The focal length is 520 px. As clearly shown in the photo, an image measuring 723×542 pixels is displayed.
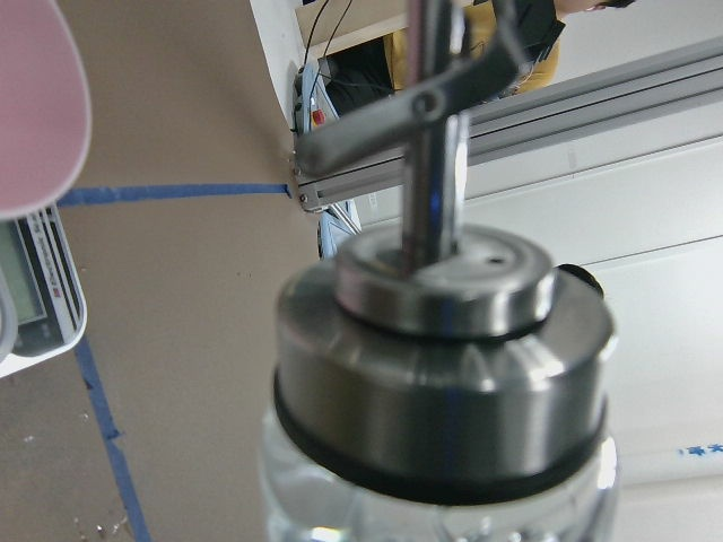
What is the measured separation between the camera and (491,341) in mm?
178

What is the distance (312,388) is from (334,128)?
0.283 feet

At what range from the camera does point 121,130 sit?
0.34 meters

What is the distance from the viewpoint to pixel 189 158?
409 millimetres

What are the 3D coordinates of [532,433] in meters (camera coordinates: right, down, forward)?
(0.056, 0.054, 0.172)

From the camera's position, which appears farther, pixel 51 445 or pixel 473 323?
pixel 51 445

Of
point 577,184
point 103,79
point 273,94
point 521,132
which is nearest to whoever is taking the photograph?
point 103,79

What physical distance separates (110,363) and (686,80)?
563 mm

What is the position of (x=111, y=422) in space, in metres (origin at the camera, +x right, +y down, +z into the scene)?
(-0.132, 0.081, 0.274)

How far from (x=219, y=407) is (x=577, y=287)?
0.836 ft

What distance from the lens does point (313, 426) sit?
0.581 ft

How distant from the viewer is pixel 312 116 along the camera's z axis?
99.3cm

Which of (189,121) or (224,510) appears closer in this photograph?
(224,510)

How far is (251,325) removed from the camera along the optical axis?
0.45 meters

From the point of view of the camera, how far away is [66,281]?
0.24 m

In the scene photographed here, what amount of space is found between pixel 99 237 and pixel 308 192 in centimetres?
33.3

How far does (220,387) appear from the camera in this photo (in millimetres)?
380

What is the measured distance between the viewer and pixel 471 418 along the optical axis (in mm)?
159

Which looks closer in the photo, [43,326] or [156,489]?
[43,326]

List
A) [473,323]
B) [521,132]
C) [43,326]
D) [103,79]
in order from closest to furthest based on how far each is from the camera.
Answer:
[473,323] < [43,326] < [103,79] < [521,132]

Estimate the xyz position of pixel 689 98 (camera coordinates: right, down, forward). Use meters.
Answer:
(0.324, -0.169, 0.516)

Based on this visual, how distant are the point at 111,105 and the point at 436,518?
304 mm

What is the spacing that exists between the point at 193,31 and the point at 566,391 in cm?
43.9
